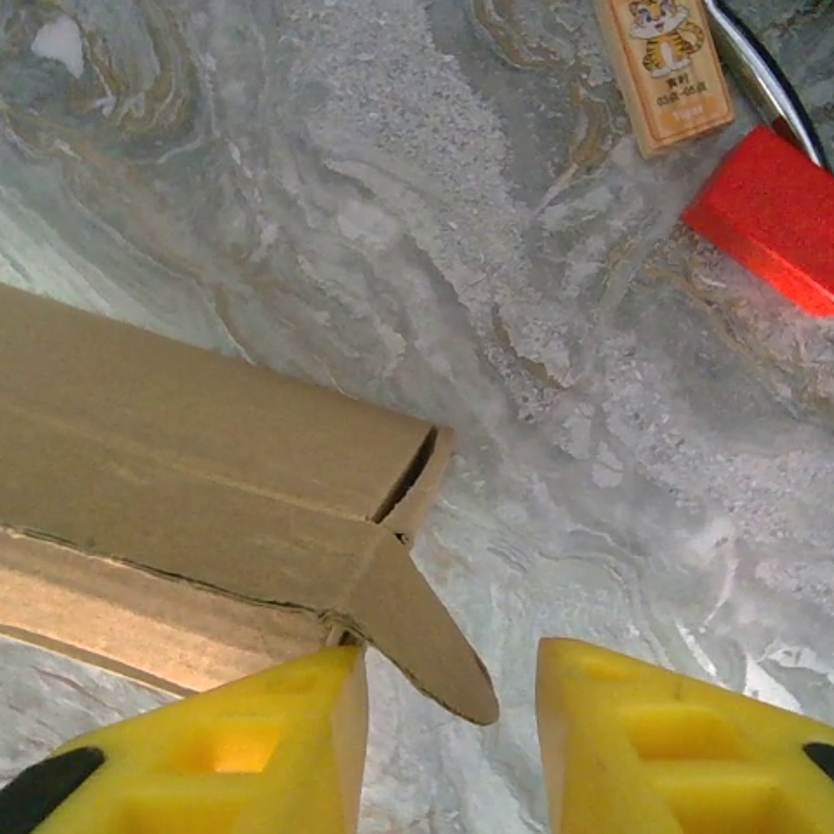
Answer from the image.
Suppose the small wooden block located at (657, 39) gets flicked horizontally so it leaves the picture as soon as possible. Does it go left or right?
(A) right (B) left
(A)
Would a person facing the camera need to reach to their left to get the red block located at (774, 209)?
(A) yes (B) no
(A)
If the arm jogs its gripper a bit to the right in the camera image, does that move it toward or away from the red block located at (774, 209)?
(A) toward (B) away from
(A)
